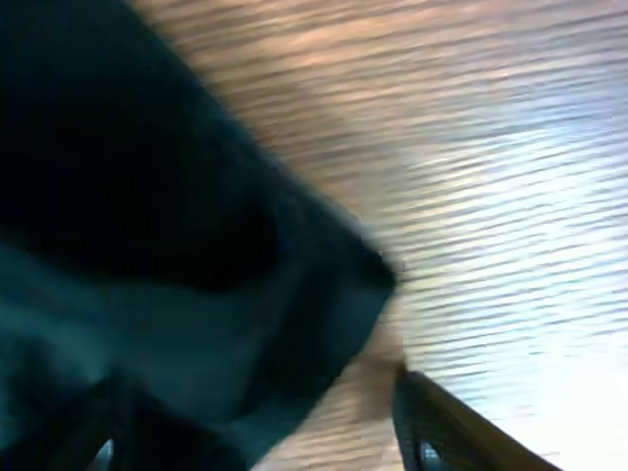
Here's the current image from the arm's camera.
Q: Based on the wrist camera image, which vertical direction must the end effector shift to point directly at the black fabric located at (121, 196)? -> up
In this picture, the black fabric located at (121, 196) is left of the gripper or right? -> left
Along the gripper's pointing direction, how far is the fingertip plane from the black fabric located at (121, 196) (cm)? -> 1.4
